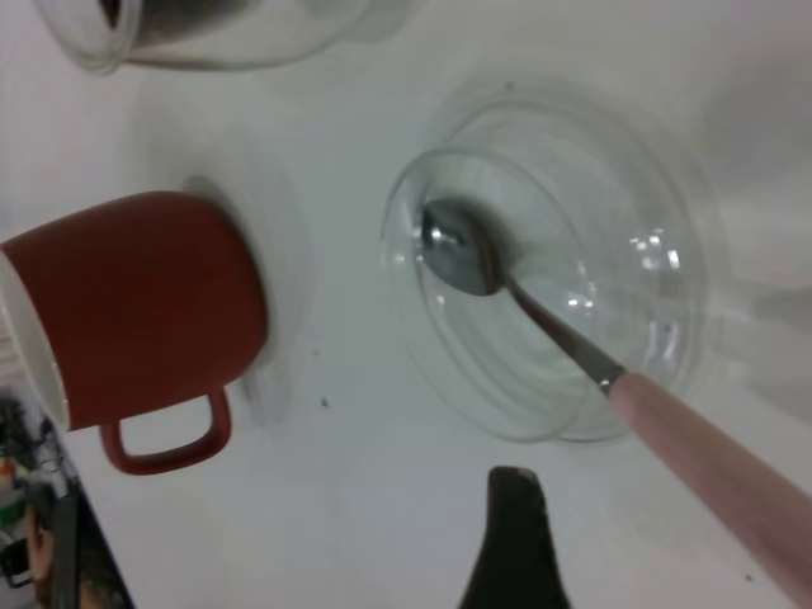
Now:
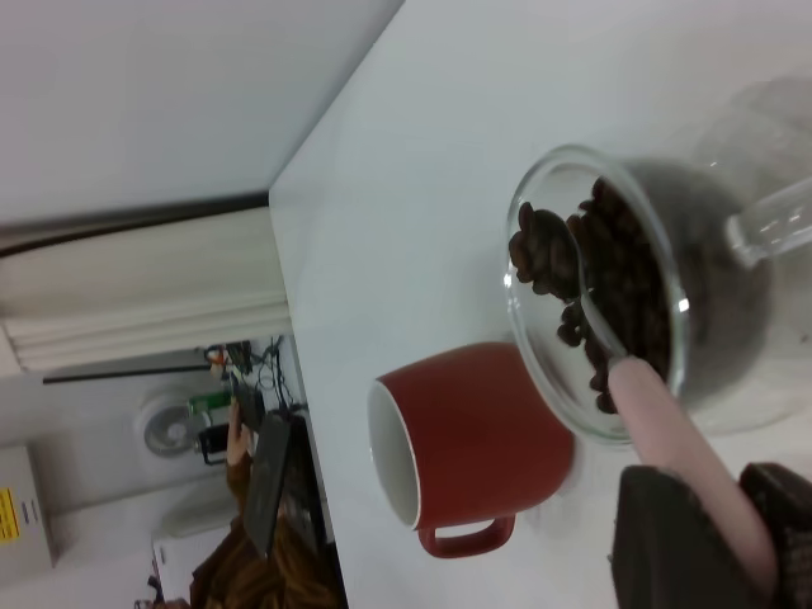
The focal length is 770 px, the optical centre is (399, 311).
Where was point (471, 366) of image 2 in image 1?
[118, 212]
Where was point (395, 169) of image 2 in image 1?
[52, 84]
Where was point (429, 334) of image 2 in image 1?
hidden
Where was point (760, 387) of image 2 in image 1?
[380, 63]
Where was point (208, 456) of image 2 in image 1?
[13, 578]
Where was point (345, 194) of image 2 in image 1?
[26, 155]
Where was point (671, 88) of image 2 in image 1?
out of view
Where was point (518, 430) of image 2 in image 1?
[183, 269]
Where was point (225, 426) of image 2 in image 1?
[24, 540]
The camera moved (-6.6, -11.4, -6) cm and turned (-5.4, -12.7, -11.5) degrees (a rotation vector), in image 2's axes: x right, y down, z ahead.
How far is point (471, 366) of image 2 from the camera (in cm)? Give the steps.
Same point in image 1: (118, 212)
Lens distortion: small
Without the rotation = (118, 212) rotated by (5.4, 12.7, 11.5) degrees = (326, 108)
Shift in y = 108 - 366 = -258 px
Pixels from centre = 108 - 311 = -203 px
Depth = (focal length * move down - pixels from centre * move ahead) / shift = (770 * (-11.4) - (-203) * (-6)) / (-258) = (-8778 - 1218) / (-258) = -9996 / (-258) = 38.7 cm
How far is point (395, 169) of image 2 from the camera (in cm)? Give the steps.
Same point in image 1: (52, 84)
Lens distortion: small
Without the rotation = (52, 84) rotated by (5.4, 12.7, 11.5) degrees = (288, -26)
Shift in y = -26 - 169 = -195 px
Pixels from centre = -26 - 311 = -337 px
Depth = (focal length * move down - pixels from centre * move ahead) / shift = (770 * (-11.4) - (-337) * (-6)) / (-195) = (-8778 - 2022) / (-195) = -10800 / (-195) = 55.4 cm
